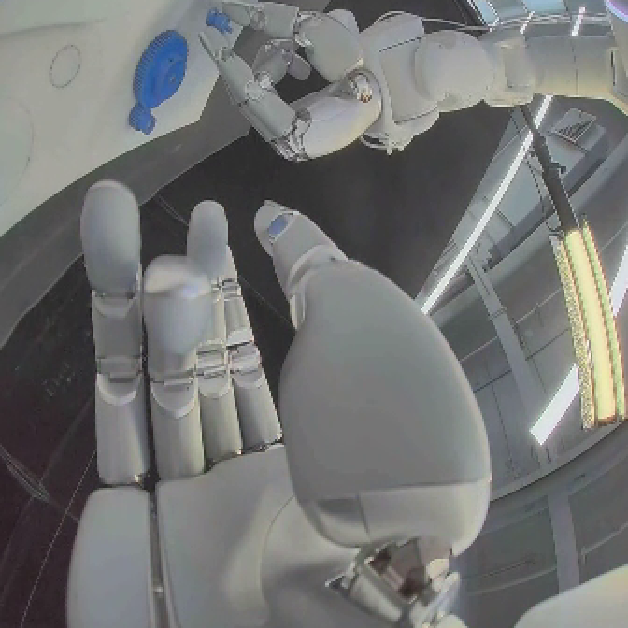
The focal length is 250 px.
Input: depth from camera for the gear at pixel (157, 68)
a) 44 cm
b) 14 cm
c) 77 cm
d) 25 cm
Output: b
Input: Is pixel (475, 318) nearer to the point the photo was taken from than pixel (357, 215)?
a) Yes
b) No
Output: b
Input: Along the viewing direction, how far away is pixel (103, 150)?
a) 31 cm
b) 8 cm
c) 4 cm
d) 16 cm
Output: d
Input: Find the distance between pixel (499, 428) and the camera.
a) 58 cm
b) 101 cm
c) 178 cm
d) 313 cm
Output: c
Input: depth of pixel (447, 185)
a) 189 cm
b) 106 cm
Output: b
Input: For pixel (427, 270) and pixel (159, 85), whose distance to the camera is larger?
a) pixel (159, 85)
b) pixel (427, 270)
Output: b
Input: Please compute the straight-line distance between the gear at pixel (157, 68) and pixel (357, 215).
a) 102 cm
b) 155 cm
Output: a
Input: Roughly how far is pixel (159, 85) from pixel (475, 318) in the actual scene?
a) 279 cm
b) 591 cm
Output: a
